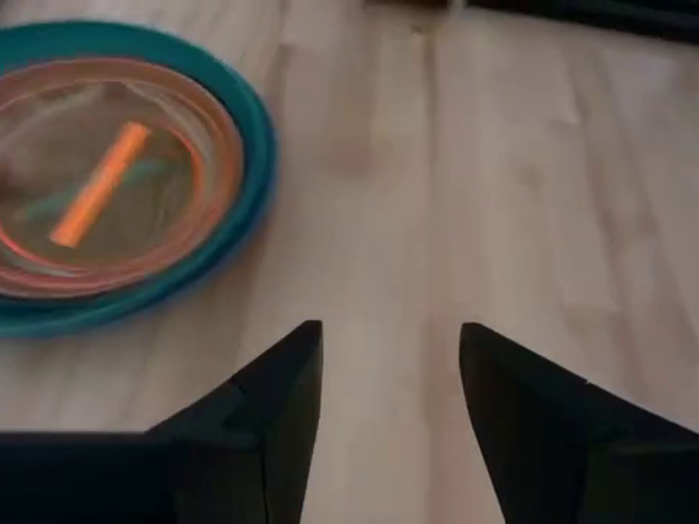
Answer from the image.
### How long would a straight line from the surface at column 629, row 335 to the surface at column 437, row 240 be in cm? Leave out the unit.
13.9

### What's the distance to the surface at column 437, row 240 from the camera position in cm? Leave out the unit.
32.5

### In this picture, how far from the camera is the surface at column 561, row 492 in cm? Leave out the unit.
6.5

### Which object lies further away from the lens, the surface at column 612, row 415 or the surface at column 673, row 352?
surface at column 673, row 352

